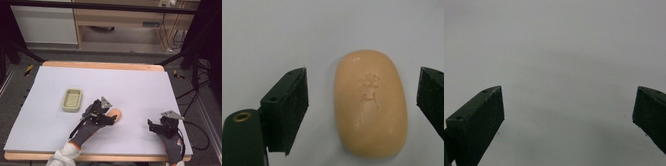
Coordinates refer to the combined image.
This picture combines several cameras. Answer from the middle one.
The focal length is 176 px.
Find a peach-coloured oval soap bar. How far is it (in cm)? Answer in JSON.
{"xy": [370, 102], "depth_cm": 13.5}
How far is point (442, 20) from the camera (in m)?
0.206
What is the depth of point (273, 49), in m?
0.190
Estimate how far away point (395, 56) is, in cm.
18.2
